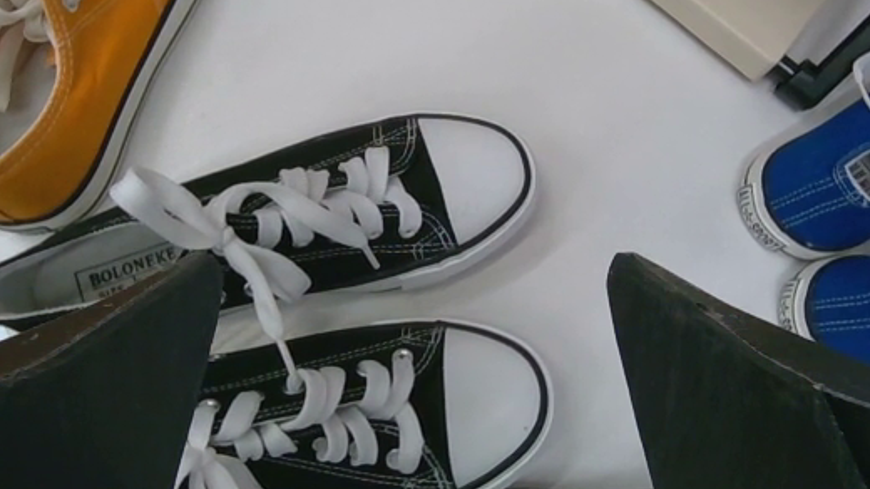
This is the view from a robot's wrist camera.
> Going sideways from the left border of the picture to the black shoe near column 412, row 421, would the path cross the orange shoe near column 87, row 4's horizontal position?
yes
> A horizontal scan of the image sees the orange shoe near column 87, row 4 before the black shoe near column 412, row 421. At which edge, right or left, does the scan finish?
right
